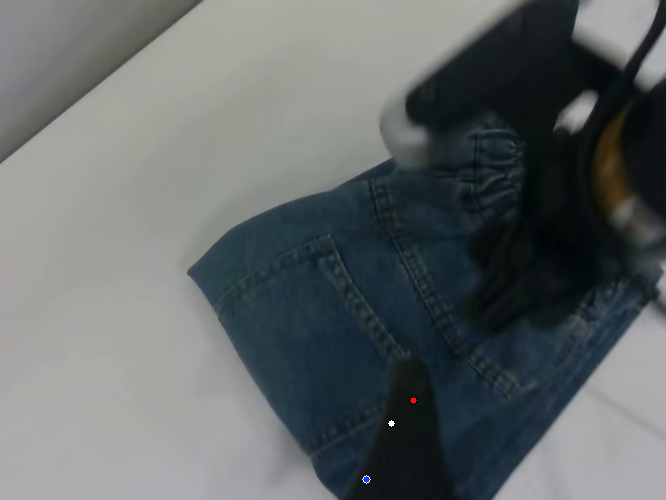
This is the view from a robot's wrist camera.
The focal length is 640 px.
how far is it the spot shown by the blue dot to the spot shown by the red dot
2.2 centimetres

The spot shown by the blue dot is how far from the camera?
8.7 centimetres

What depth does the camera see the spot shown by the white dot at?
10.2 centimetres

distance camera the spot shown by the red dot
10.6 centimetres

